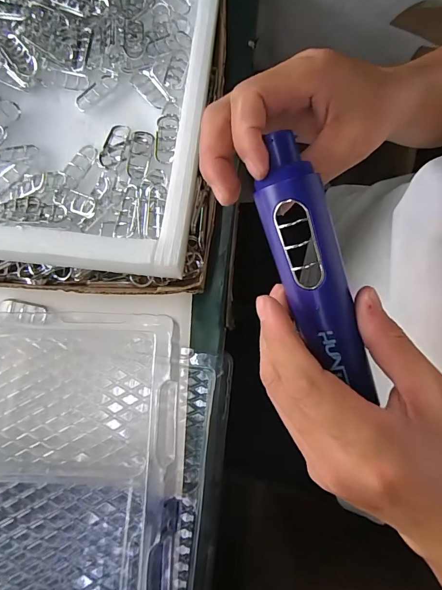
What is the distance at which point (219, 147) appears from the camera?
0.677 ft

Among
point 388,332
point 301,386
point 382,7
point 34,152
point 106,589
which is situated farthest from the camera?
point 382,7

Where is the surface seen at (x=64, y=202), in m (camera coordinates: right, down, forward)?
(-0.143, -0.087, 0.319)

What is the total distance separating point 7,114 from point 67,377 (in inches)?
10.27

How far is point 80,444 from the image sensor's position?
11.54 inches

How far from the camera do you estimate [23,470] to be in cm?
28.9

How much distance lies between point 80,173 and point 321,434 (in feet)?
0.969

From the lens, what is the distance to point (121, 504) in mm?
288

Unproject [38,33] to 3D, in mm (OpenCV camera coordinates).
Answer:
(-186, -268, 335)

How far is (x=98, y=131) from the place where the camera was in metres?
0.343

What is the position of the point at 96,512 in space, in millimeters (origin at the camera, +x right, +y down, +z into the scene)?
(-91, 152, 284)

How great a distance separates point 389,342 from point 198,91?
272 mm

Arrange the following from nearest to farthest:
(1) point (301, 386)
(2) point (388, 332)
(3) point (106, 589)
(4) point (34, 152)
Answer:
1. (1) point (301, 386)
2. (2) point (388, 332)
3. (3) point (106, 589)
4. (4) point (34, 152)

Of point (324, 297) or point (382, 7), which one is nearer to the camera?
point (324, 297)

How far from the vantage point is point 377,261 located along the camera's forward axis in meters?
0.494

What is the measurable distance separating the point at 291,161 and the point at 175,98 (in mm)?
208

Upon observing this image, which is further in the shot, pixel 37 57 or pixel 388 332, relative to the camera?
pixel 37 57

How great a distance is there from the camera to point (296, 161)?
0.201 m

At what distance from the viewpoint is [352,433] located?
17.4 centimetres

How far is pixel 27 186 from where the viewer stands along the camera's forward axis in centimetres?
31.4

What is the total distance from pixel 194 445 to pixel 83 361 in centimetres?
12.9

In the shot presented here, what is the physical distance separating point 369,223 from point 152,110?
0.315 m

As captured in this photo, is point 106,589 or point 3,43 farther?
point 3,43
